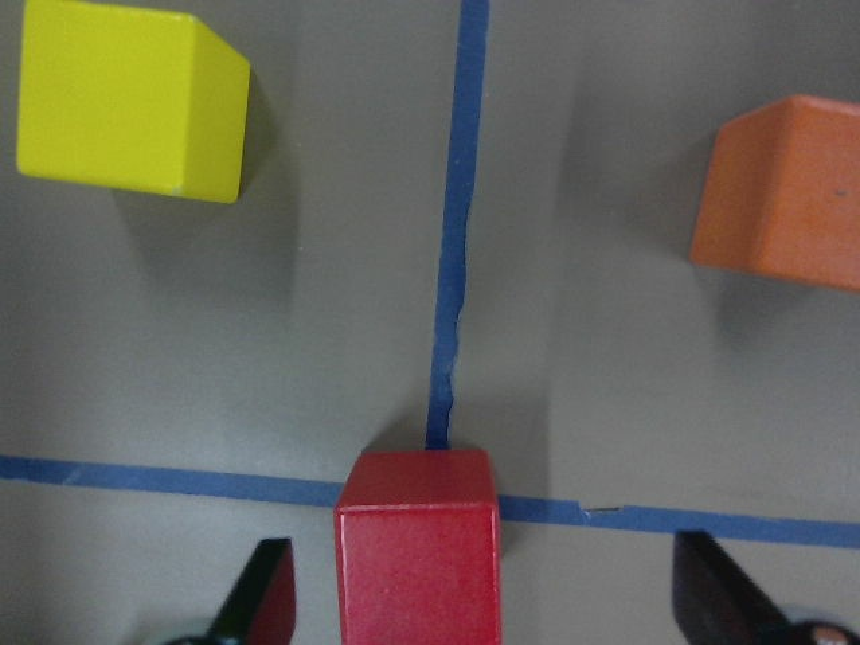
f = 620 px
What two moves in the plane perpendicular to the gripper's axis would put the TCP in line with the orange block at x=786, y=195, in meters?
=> right by 0.083, up by 0.091
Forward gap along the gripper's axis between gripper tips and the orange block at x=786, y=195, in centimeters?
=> 1.6
